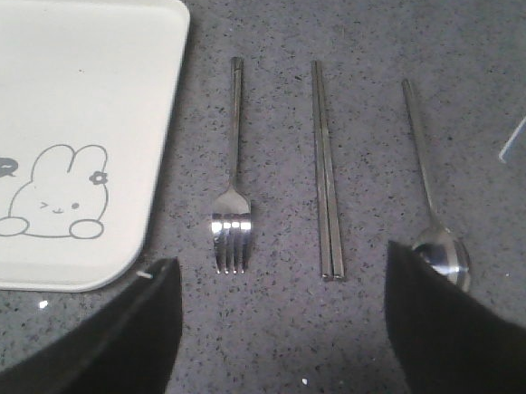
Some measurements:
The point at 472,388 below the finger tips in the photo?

Yes.

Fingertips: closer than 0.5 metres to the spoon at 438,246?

yes

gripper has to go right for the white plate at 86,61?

no

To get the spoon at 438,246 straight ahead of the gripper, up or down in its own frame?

To aim directly at the spoon at 438,246, the end effector must shift, in its own frame, down.

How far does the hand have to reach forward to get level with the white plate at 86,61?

26.6 centimetres along the approach axis.

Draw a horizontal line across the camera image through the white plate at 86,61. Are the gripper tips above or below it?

In the camera image, the gripper tips are below the white plate at 86,61.

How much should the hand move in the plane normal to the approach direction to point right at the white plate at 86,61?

It's 15.8 centimetres to the left and 2.4 centimetres up.

